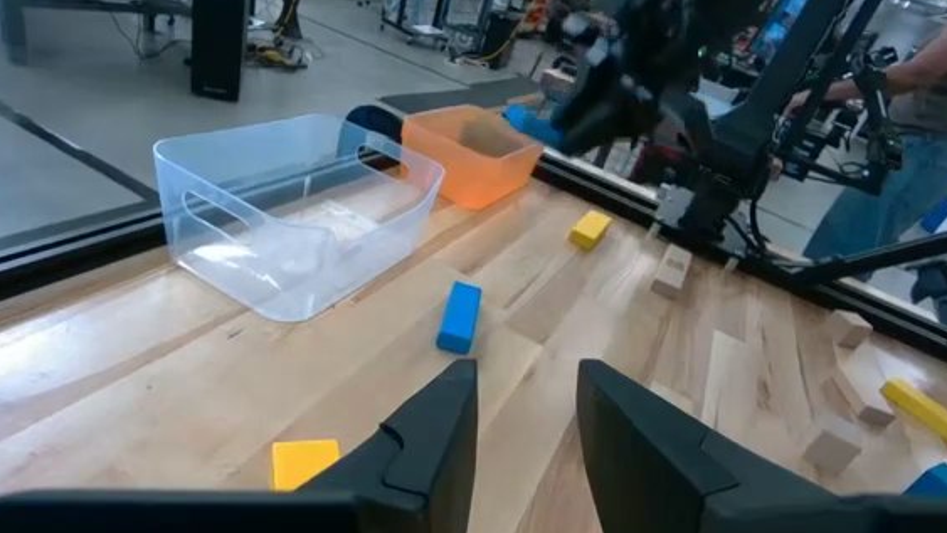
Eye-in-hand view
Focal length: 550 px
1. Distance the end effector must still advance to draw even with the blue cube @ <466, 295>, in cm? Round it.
32 cm
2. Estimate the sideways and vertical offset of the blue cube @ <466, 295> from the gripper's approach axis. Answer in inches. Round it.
1 in to the left, then 4 in down
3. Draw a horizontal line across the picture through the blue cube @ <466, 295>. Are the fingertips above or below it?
below
